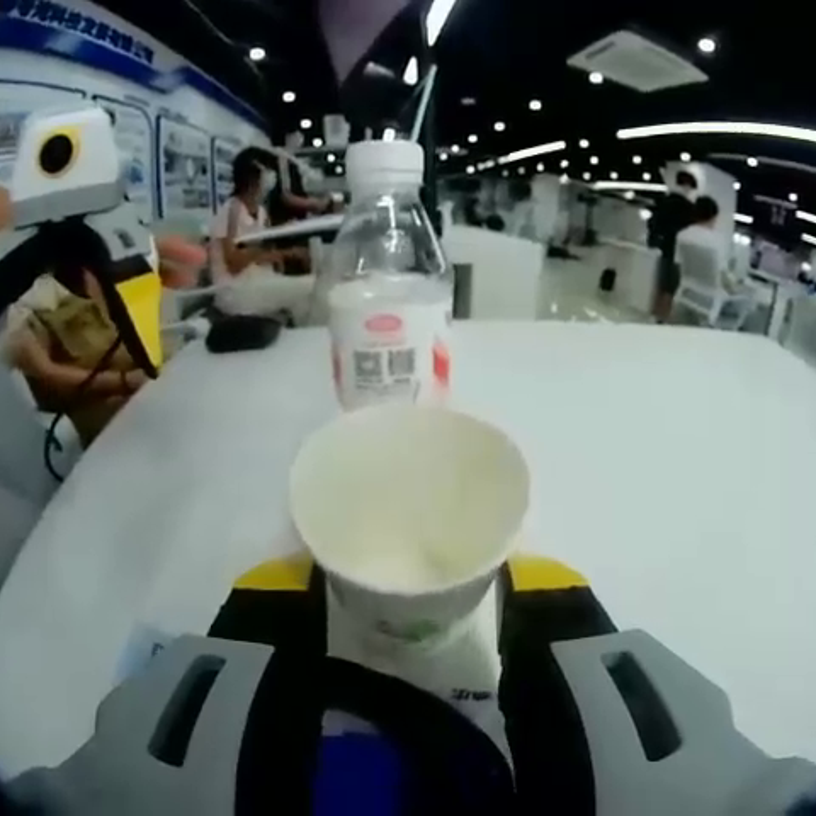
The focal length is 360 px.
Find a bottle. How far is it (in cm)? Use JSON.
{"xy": [388, 293], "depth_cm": 13.7}
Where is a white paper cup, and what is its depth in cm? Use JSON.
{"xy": [429, 466], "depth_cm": 11.6}
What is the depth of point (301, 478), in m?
0.096
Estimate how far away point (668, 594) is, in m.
0.125
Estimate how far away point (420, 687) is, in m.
0.102
